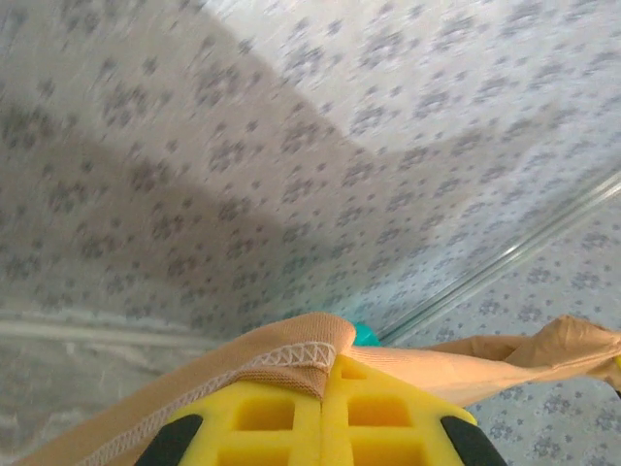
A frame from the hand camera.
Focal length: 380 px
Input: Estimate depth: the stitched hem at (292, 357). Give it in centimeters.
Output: Roughly 8.0 cm
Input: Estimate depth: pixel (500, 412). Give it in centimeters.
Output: Roughly 82.5 cm
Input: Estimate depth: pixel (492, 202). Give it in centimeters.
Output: Roughly 71.3 cm
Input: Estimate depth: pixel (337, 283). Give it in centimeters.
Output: Roughly 74.9 cm
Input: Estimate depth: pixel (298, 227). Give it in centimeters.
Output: Roughly 57.6 cm
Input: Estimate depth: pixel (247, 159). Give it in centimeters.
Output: Roughly 44.9 cm
